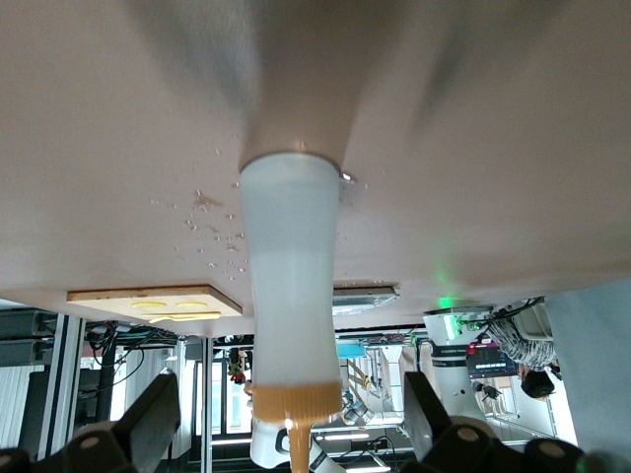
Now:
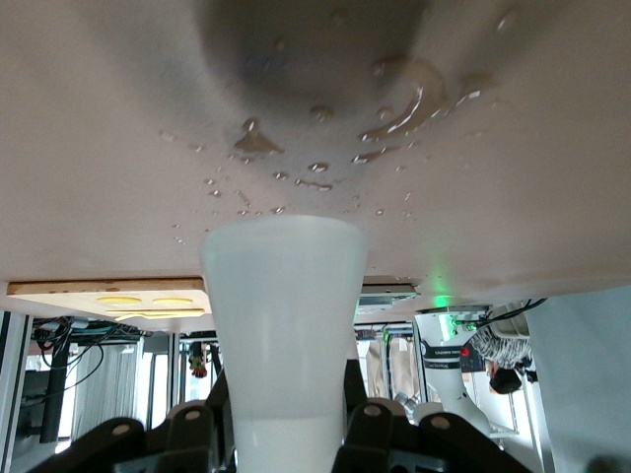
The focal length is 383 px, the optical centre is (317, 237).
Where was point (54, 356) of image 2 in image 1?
[103, 355]
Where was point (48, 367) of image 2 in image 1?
[99, 365]
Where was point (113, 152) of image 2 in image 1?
[126, 210]
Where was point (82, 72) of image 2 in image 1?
[104, 179]
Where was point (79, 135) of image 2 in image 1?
[106, 203]
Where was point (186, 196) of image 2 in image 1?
[177, 230]
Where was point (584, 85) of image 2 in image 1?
[380, 164]
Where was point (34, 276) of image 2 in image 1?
[85, 286]
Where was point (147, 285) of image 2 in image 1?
[168, 291]
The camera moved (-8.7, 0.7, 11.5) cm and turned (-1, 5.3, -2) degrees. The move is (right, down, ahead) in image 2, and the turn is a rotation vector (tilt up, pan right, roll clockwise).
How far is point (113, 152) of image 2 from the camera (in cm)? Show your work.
Same point in image 1: (126, 210)
Lens distortion: small
Corrected for the turn = (126, 210) rotated by (1, -5.3, 2) degrees = (80, 194)
Disparity in y = 194 - 152 = 42 px
Pixels from centre = 194 - 237 = -43 px
Depth = (focal length * move down - pixels from centre * move ahead) / disparity = (383 * 0.7 - (-43) * 11.5) / 42 = (268.1 - (-494.5)) / 42 = 762.6 / 42 = 18.2 cm
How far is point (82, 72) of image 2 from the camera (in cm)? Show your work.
Same point in image 1: (104, 179)
Lens distortion: small
Corrected for the turn = (104, 179) rotated by (1, -5.3, 2) degrees = (57, 160)
Disparity in y = 160 - 72 = 88 px
Pixels from centre = 160 - 237 = -77 px
Depth = (focal length * move down - pixels from centre * move ahead) / disparity = (383 * 0.7 - (-77) * 11.5) / 88 = (268.1 - (-885.5)) / 88 = 1153.6 / 88 = 13.1 cm
